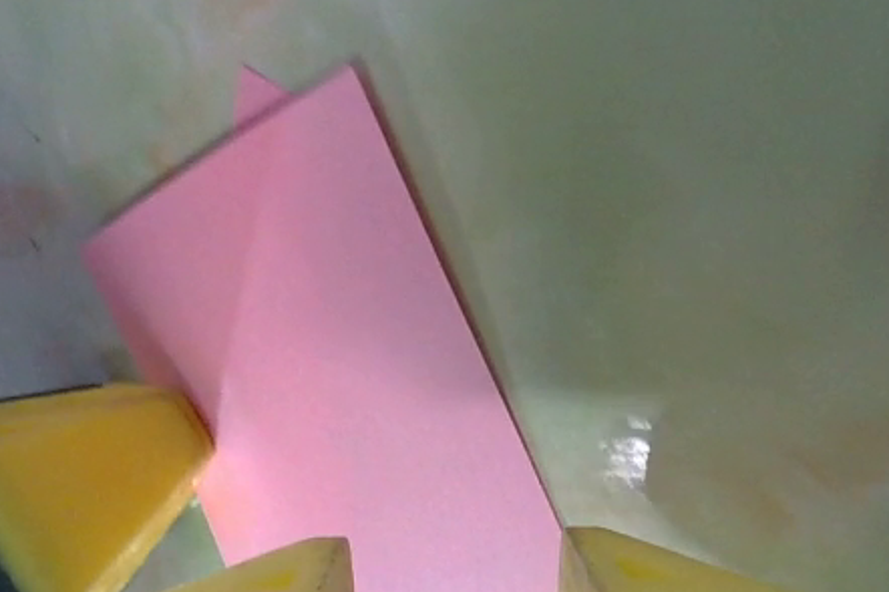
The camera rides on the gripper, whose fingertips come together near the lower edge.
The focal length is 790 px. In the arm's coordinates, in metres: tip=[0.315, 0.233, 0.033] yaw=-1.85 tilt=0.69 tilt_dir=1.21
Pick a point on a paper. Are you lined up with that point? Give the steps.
Paper: pixel (276, 284)
Going straight down, the gripper lands at: (547, 483)
Gap right in the picture ~ -0.053 m
Gap up in the picture ~ 0.017 m
Picture right, in the arm's axes = (cos(yaw), sin(yaw)) = (cos(-1.85), sin(-1.85)) = (-0.276, -0.961)
Picture up, in the arm's axes = (-sin(yaw), cos(yaw)) = (0.961, -0.276)
Move = gap right * picture right + gap up * picture up = -0.053 * (-0.276, -0.961) + 0.017 * (0.961, -0.276) = (0.031, 0.046) m
Goal = tip + move = (0.315, 0.233) + (0.031, 0.046) = (0.346, 0.279) m
Length of the move = sqrt(0.031**2 + 0.046**2) = 0.055 m
Lined up (within 0.02 m)? 0.055 >= 0.02, so no
